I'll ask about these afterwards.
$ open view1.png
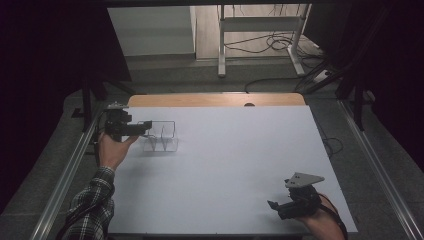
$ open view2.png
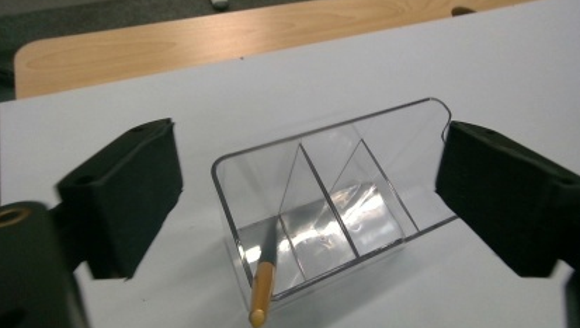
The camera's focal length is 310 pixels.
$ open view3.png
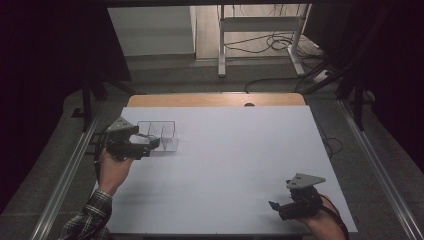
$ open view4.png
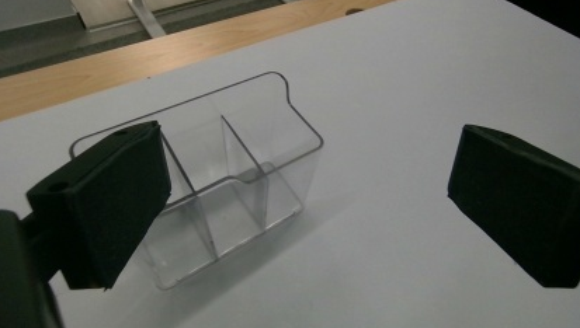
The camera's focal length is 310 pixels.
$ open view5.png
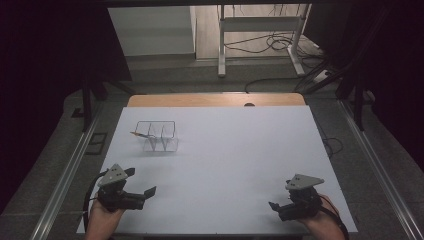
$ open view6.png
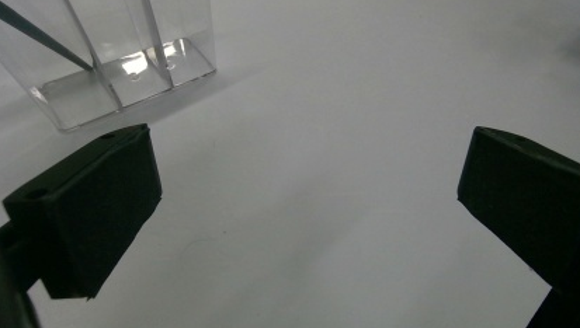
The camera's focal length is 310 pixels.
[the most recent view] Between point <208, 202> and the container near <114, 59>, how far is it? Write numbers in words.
eleven centimetres

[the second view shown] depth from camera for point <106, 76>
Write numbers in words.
thirty centimetres

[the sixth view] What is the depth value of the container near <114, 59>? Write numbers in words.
twenty centimetres

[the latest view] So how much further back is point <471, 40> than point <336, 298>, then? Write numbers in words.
sixteen centimetres

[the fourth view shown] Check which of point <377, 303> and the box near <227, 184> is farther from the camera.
point <377, 303>

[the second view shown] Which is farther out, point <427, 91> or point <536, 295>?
point <427, 91>

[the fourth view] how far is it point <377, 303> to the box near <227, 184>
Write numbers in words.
fifteen centimetres

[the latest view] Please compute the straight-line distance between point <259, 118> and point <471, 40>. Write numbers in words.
twenty-six centimetres

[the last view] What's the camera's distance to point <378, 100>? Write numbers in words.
twenty-seven centimetres

